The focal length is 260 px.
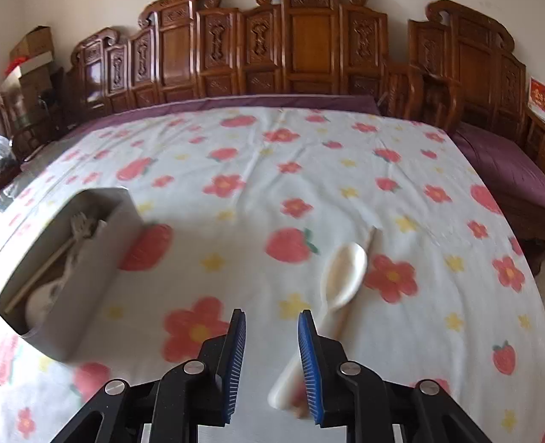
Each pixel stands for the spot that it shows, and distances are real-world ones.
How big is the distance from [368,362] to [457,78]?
1.339 meters

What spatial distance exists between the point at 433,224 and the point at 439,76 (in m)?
0.627

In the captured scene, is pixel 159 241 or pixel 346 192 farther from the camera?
pixel 346 192

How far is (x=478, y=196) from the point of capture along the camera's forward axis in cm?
32.3

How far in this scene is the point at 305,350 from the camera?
9.0cm

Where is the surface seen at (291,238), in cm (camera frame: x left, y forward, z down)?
(-1.9, 27.1, 1.8)

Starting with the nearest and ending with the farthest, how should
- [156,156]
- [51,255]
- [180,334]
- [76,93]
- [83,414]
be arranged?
[83,414], [180,334], [51,255], [156,156], [76,93]

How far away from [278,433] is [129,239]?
25.0 cm

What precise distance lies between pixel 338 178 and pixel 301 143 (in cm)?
12.5

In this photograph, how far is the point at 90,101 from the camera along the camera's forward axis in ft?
4.489

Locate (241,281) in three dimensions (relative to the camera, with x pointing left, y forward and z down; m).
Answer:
(0.029, 0.234, 0.054)

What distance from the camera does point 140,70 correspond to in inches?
47.91

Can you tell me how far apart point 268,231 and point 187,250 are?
8.9cm

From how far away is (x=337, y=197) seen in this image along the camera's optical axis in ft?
1.053

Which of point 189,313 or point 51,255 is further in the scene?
point 51,255

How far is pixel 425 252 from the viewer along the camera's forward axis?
24.6cm

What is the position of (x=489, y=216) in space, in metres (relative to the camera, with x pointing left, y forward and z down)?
(-0.316, 0.287, -0.020)

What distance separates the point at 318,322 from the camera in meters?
0.198

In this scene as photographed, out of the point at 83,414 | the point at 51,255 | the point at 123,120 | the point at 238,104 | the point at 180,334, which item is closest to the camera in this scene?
the point at 83,414

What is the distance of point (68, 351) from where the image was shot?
0.558 feet

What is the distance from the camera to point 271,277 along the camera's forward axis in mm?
235

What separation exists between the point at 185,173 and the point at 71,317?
0.895 ft

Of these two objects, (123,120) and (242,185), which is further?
(123,120)
